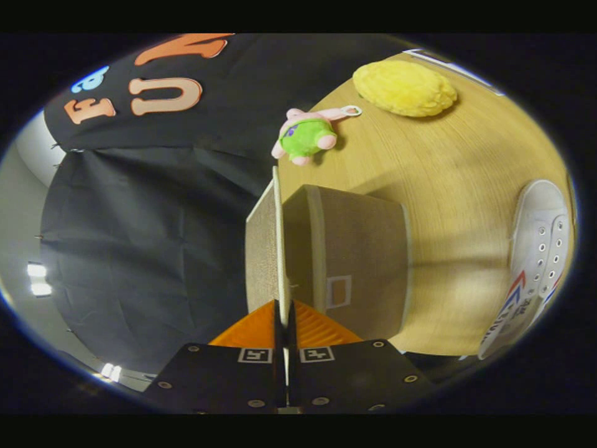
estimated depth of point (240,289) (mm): 886
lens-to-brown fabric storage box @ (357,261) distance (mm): 192
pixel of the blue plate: no blue plate visible
